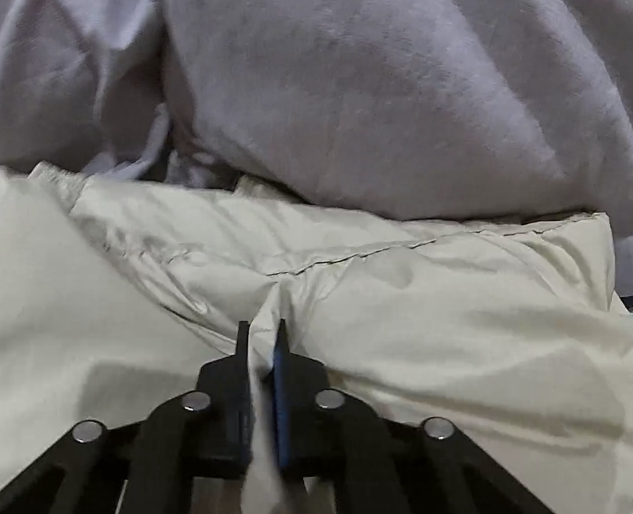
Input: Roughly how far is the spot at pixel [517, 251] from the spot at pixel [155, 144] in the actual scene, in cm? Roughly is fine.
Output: 20 centimetres
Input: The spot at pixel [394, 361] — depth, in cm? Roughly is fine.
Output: 11 centimetres
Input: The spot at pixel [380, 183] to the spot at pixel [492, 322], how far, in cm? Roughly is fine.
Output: 8 centimetres
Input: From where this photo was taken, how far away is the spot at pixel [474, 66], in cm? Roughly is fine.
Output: 11 centimetres
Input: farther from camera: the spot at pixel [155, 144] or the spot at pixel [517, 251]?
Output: the spot at pixel [155, 144]
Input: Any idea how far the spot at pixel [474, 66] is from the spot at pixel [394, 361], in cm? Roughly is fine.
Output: 11 centimetres
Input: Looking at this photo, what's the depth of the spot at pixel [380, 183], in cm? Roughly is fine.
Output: 16 centimetres
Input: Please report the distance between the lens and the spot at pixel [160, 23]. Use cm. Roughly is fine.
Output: 14 centimetres
